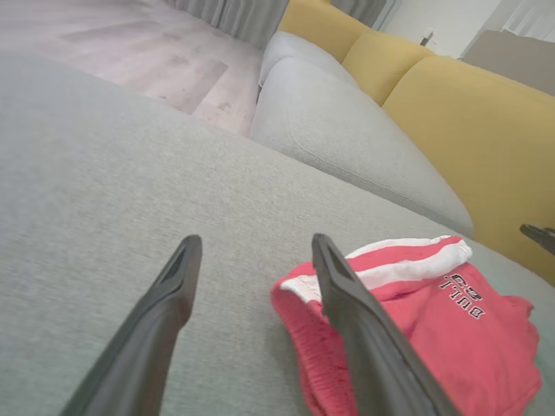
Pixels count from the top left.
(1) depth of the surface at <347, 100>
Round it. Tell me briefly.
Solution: About 102 centimetres from the camera.
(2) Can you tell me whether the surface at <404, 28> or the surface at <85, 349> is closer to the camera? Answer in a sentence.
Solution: The surface at <85, 349> sits closer.
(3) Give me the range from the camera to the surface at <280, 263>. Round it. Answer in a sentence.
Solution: That's 22 centimetres.
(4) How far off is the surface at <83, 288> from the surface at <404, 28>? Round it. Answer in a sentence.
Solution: That's roughly 300 centimetres.
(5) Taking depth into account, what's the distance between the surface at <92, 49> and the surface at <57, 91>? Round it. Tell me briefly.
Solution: Just about 140 centimetres.
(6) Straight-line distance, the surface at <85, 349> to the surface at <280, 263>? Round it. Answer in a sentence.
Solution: I'd say 14 centimetres.
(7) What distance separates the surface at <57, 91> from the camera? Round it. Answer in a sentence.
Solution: I'd say 28 centimetres.
